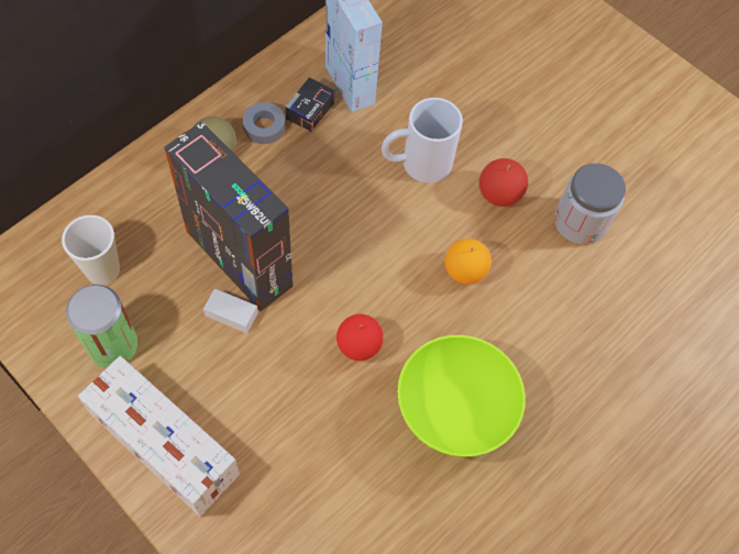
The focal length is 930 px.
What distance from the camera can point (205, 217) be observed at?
1.155m

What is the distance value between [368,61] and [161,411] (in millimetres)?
562

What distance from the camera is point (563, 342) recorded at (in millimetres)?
1241

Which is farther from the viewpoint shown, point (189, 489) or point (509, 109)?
point (509, 109)

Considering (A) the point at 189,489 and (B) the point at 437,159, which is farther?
(B) the point at 437,159

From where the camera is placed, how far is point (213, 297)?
121.7cm

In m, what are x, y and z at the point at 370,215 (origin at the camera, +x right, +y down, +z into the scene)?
(0.001, -0.086, 1.312)

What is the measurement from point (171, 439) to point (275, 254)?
254mm

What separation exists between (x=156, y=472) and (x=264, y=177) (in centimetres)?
45.8

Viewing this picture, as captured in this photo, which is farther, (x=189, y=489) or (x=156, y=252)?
(x=156, y=252)

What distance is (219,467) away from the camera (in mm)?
1072

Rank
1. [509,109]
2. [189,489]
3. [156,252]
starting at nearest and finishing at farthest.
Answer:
[189,489]
[156,252]
[509,109]

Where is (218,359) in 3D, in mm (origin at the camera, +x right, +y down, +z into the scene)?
(-197, 108, 1205)

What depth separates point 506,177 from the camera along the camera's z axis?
4.195 ft

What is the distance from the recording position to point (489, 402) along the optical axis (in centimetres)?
119.3

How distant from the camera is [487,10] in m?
1.490

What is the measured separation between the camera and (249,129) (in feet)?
4.414

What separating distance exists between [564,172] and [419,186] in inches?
8.38

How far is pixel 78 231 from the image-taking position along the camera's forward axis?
3.927 feet

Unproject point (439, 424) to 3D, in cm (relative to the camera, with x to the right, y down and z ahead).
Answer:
(8.8, 18.6, 117.7)

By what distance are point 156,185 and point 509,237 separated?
0.506 meters

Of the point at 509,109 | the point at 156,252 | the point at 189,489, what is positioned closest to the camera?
the point at 189,489

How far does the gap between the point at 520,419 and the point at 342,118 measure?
1.730ft
